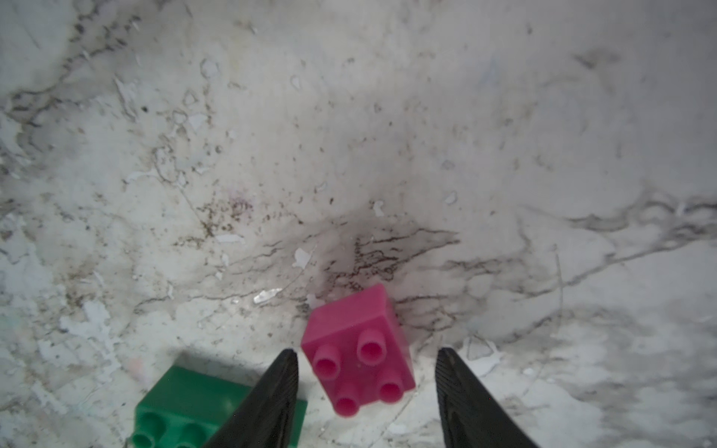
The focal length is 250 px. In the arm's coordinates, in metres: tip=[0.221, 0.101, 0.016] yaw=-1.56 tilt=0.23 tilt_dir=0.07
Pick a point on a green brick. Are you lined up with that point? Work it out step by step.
Green brick: pixel (190, 402)
Where the gripper would land: (361, 365)
Offset right in the image ≈ -0.069 m
Offset up in the image ≈ -0.019 m
Image right, in the arm's axes = (cos(yaw), sin(yaw)) = (cos(-1.56), sin(-1.56)) = (0.011, -1.000)
Image up, in the arm's axes = (-sin(yaw), cos(yaw)) = (1.000, 0.011)
Move = offset right × image right + offset up × image up = -0.069 × (0.011, -1.000) + (-0.019) × (1.000, 0.011) = (-0.020, 0.069) m
Goal = tip + move = (0.221, 0.101) + (-0.020, 0.069) = (0.201, 0.170) m
Distance to move = √((-0.020)² + 0.069²) = 0.072 m
Lined up (within 0.02 m)? 0.072 ≥ 0.02, so no
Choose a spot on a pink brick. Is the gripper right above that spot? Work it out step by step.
Pink brick: pixel (354, 344)
Where the gripper would land: (361, 365)
Offset right in the image ≈ -0.002 m
Offset up in the image ≈ 0.015 m
Image right, in the arm's axes = (cos(yaw), sin(yaw)) = (cos(-1.56), sin(-1.56)) = (0.011, -1.000)
Image up, in the arm's axes = (-sin(yaw), cos(yaw)) = (1.000, 0.011)
Move = offset right × image right + offset up × image up = -0.002 × (0.011, -1.000) + 0.015 × (1.000, 0.011) = (0.015, 0.002) m
Goal = tip + move = (0.221, 0.101) + (0.015, 0.002) = (0.236, 0.103) m
Distance to move = √(0.015² + 0.002²) = 0.015 m
Lined up (within 0.02 m)? 0.015 < 0.02, so yes
